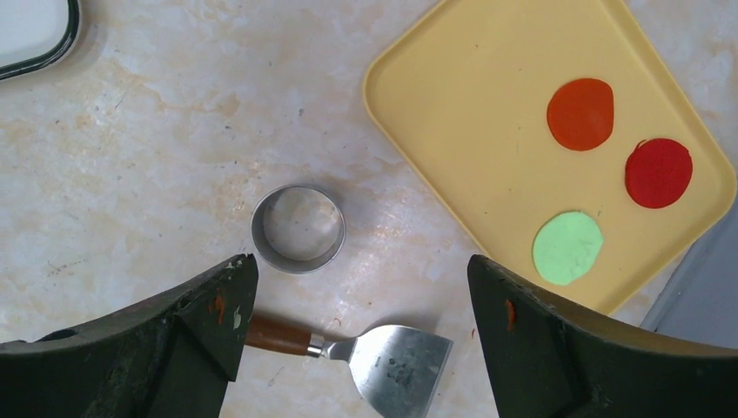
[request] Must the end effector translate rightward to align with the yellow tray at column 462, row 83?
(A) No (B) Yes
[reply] B
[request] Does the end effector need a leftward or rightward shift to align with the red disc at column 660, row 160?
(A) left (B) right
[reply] B
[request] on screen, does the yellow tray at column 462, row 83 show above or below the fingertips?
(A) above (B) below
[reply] A
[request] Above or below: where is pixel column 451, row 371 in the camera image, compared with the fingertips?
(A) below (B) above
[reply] A
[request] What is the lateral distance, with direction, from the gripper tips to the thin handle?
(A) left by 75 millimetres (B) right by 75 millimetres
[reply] A
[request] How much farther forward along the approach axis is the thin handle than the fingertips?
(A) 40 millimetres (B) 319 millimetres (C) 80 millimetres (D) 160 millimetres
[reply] A
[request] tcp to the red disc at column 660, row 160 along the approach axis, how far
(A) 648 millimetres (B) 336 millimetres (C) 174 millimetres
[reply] C
